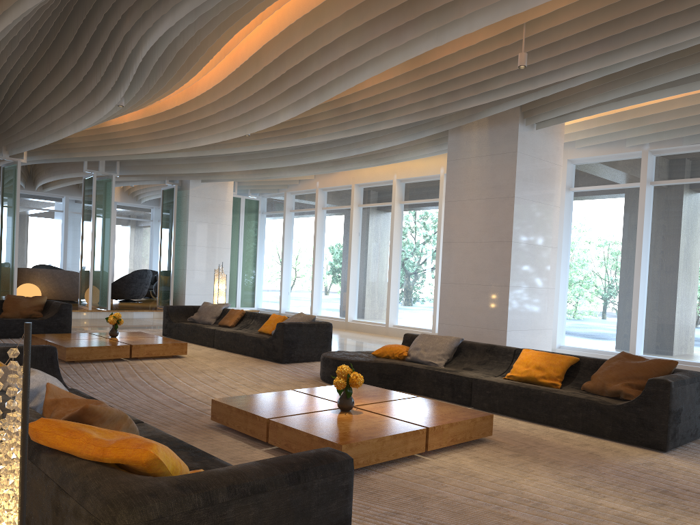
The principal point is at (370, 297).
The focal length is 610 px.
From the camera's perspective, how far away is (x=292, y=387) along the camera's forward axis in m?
6.68

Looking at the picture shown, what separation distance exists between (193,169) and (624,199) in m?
9.32

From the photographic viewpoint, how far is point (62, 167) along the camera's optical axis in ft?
51.2

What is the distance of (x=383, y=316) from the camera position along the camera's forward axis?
14.0 meters

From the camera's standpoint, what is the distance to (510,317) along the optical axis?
8531 mm

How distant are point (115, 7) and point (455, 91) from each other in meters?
4.03

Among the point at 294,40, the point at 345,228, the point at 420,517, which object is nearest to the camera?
the point at 420,517

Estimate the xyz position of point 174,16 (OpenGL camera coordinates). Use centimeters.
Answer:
(-180, 258, -555)

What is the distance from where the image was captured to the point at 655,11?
5.35 metres

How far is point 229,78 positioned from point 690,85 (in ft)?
19.7

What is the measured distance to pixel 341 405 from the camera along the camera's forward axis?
4.63m

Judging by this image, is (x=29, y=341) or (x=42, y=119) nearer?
(x=29, y=341)

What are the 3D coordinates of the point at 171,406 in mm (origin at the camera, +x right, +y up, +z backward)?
(-1809, -986, -5489)

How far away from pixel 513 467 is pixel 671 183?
708cm

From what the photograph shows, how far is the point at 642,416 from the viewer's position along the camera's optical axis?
483 cm

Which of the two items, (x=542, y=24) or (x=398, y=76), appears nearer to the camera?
(x=542, y=24)

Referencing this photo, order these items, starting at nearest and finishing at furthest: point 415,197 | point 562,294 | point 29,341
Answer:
point 29,341 < point 562,294 < point 415,197

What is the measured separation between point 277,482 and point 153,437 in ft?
5.09

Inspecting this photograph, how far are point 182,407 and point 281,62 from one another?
4.50m

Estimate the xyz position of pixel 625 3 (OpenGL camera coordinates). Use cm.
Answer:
(230, 265, -546)

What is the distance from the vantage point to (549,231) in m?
9.14

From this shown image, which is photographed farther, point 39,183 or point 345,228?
point 39,183

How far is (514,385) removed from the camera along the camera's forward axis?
5.71 m
